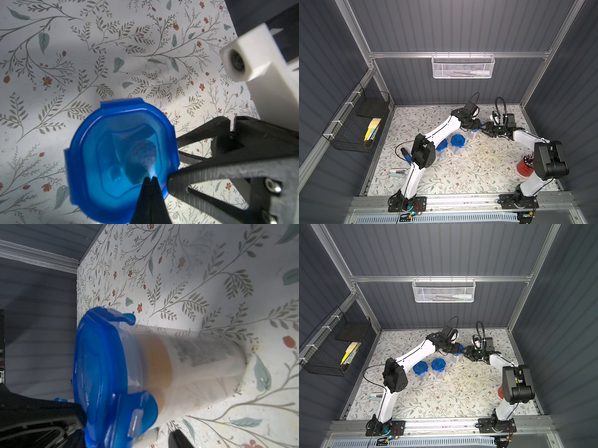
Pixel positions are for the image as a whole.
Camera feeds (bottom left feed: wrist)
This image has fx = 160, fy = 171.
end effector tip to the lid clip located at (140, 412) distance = 2 cm.
